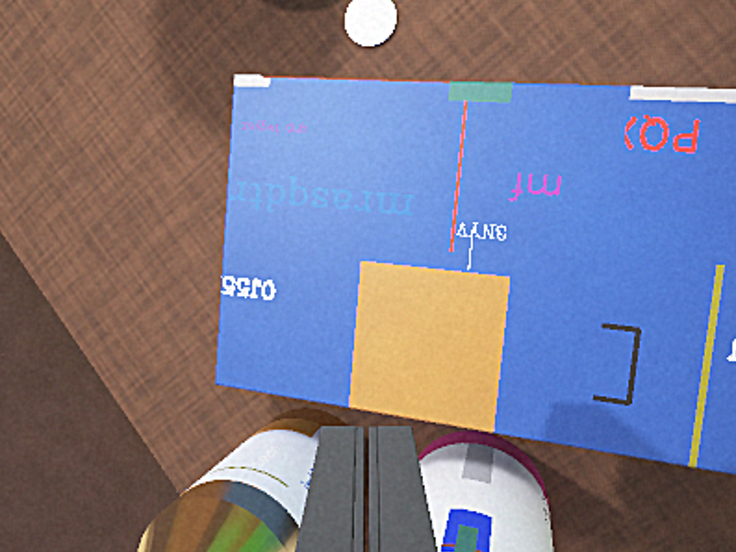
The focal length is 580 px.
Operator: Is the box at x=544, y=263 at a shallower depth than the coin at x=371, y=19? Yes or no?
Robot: Yes.
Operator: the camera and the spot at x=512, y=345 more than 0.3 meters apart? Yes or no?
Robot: No.
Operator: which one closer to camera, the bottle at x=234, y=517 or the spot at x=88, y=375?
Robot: The bottle at x=234, y=517.
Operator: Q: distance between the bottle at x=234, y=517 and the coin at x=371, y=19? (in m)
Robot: 0.202 meters.
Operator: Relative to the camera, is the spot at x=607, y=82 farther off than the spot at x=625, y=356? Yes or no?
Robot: Yes.
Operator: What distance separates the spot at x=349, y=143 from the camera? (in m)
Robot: 0.207 meters.
